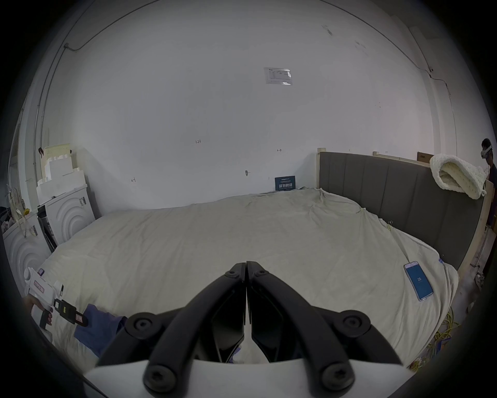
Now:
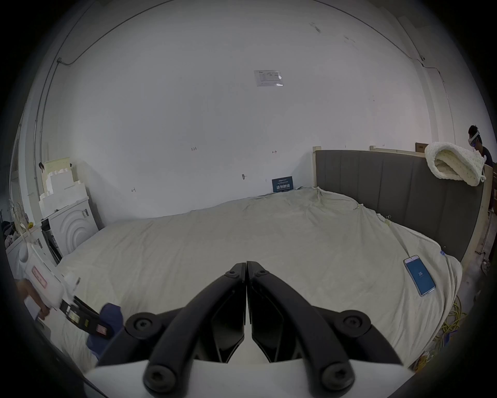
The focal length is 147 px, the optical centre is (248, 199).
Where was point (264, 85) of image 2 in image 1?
[273, 83]
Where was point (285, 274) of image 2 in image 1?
[289, 273]
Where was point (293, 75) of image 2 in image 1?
[303, 76]
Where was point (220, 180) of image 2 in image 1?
[223, 175]
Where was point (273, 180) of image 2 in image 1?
[276, 179]
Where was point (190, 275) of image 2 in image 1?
[191, 271]
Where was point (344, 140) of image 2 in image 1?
[348, 144]
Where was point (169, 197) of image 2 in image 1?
[169, 189]
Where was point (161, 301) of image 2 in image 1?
[160, 297]
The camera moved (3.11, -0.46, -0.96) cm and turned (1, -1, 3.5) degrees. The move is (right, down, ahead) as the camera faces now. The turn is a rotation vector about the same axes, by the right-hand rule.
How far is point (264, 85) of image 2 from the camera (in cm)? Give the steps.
Same point in image 1: (273, 83)
Lens distortion: too large to triangulate
Depth ≈ 93.7 cm
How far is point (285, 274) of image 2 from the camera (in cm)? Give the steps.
Same point in image 1: (289, 273)
Lens distortion: too large to triangulate
Depth ≈ 38.5 cm
